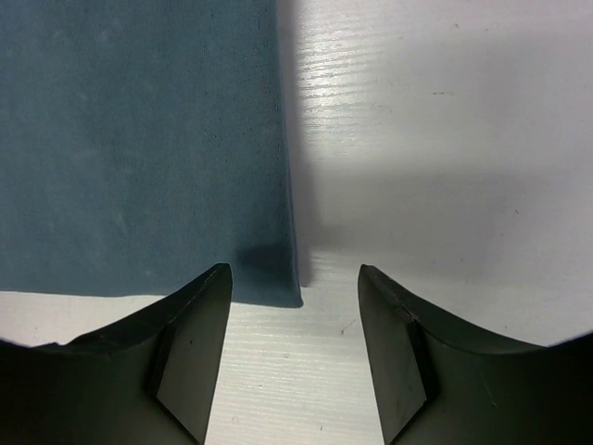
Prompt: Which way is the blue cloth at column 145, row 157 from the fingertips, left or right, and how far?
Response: Left: 71 mm.

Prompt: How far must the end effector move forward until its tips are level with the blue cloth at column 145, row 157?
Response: 53 mm.

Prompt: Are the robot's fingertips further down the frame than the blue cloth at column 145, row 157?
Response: Yes.

